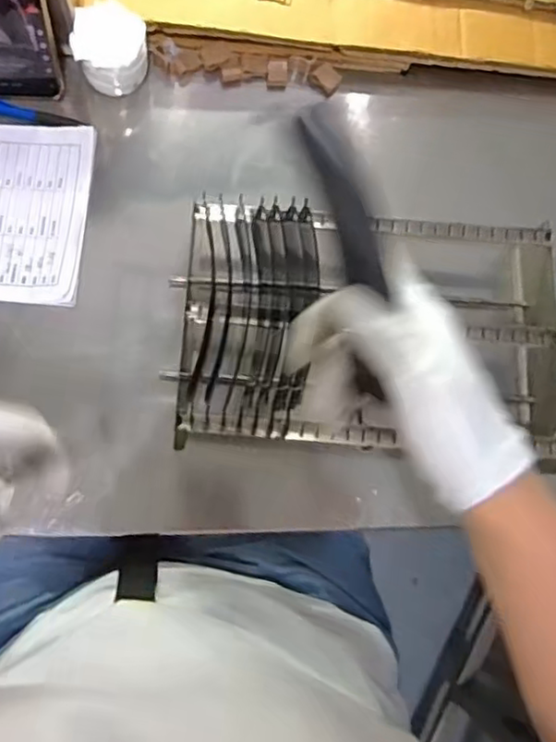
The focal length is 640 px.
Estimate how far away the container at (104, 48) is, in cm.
61.5
